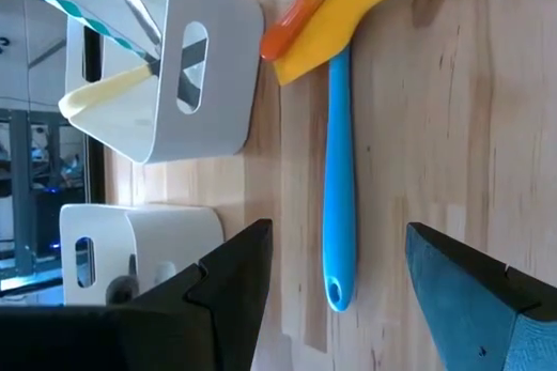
Relative to the gripper, the orange handle is on the left.
Relative to where the gripper currently aims, the yellow spatula lies 0 mm to the left and 65 mm up.
Viewed through the wrist-mounted camera, the orange handle is displaced vertically from the gripper's boresight by 68 mm up.
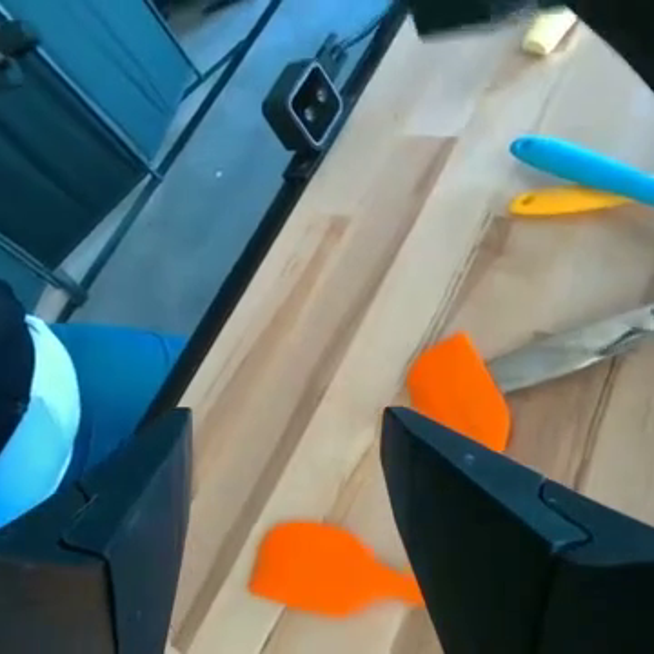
Relative to the gripper, the clamped light-blue utensil is on the right.
Relative to where the gripper currently aims, the yellow spatula at (x=558, y=200) lies 153 mm to the right and 10 mm up.
Viewed through the wrist-mounted camera, the clamped light-blue utensil is displaced vertically from the gripper's boresight by 32 mm up.
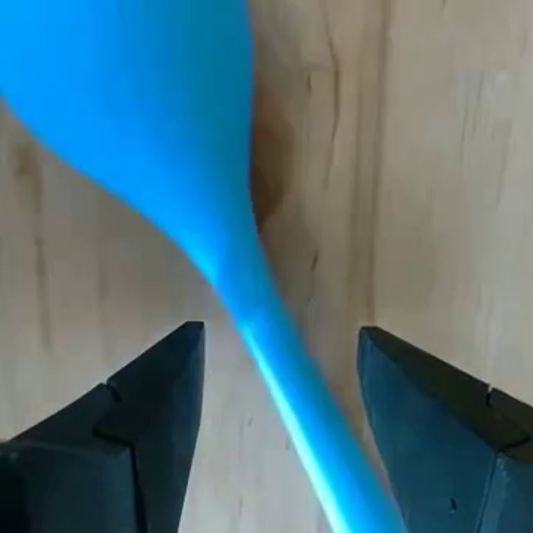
Relative to the gripper, the blue serving spoon is on the left.
Viewed through the wrist-mounted camera, the blue serving spoon is displaced vertically from the gripper's boresight by 59 mm up.
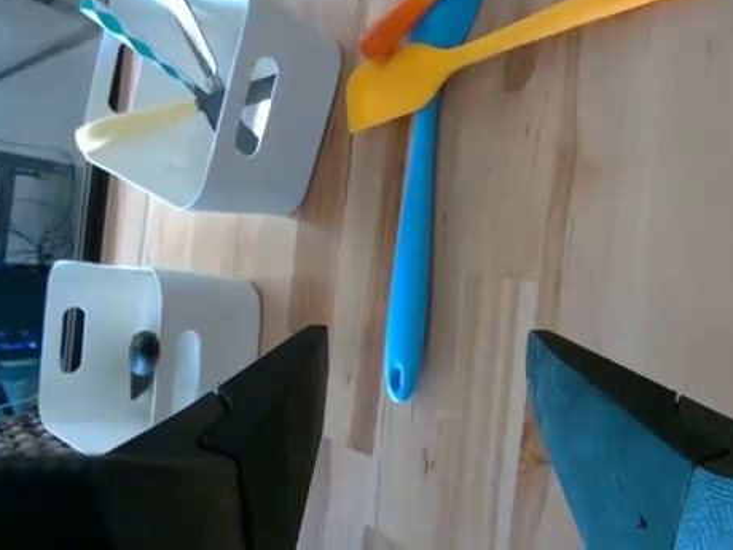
Relative to the gripper, the blue spatula at (x=442, y=31) is on the right.
Viewed through the wrist-mounted camera, the blue spatula at (x=442, y=31) is displaced vertically from the gripper's boresight by 80 mm up.
